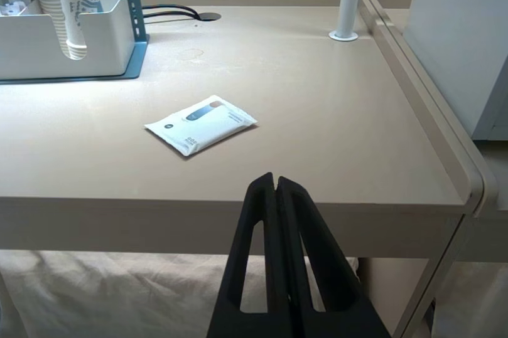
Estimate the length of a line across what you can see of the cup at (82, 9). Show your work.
Physical span ≈ 5.6 cm
Edge pixels: (64, 13), (102, 6)
Span in pixels = √((102 − 64)² + (13 − 6)²) = 39 px
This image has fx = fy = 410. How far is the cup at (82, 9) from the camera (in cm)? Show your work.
Depth = focal length × physical span / span in pixels = 410 × 5.6 / 39 = 58.9 cm
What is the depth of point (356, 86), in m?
0.652
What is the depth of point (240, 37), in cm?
81.4
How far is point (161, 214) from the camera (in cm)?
47.1
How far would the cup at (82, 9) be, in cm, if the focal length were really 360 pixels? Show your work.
Depth = focal length × physical span / span in pixels = 360 × 5.6 / 39 = 51.7 cm
